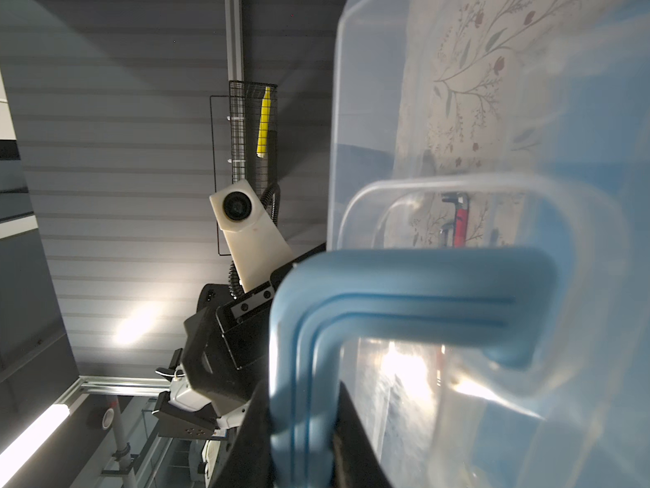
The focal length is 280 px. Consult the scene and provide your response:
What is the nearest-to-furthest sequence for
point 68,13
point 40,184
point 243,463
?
1. point 243,463
2. point 68,13
3. point 40,184

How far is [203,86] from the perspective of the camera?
0.621 metres

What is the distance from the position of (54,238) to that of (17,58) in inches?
16.20

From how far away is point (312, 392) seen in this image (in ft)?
0.223

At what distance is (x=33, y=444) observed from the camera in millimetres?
698

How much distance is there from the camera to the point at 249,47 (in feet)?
1.999

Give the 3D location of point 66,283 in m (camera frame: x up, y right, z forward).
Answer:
(-0.106, -0.743, 0.742)

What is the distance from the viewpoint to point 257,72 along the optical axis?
623mm

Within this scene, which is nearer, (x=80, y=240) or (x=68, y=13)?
(x=68, y=13)

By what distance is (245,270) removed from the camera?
0.739ft

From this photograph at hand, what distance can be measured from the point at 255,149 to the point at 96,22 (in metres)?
0.437

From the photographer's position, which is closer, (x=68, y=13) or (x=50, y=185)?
(x=68, y=13)

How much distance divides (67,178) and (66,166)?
0.029m

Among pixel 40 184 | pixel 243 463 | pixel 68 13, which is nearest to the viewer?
pixel 243 463

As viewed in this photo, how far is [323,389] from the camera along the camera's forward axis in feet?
0.225

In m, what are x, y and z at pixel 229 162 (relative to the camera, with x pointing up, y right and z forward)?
(0.185, -0.234, 0.652)

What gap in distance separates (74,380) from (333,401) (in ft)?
3.852

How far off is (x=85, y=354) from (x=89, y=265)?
11.23 inches

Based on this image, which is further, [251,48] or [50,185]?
[50,185]

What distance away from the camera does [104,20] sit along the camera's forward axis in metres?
0.578

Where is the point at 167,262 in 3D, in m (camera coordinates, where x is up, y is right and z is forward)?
(-0.047, -0.437, 0.737)

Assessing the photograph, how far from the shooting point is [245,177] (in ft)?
2.186

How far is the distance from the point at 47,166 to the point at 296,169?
0.638m
